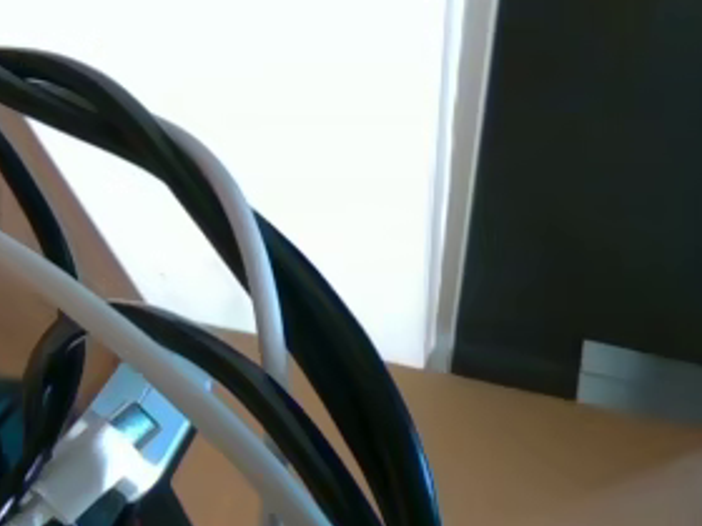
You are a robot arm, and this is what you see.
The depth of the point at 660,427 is 93.9 centimeters.
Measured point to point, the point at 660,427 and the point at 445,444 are 26.1 centimeters apart.
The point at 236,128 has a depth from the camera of 66.1 centimeters.
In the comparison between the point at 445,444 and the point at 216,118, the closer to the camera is the point at 216,118.
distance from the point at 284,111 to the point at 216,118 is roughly 6.4 centimeters
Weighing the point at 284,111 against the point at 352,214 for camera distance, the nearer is the point at 284,111.
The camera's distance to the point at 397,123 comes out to 60.5 centimeters.
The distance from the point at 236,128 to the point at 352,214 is 13.2 centimeters.
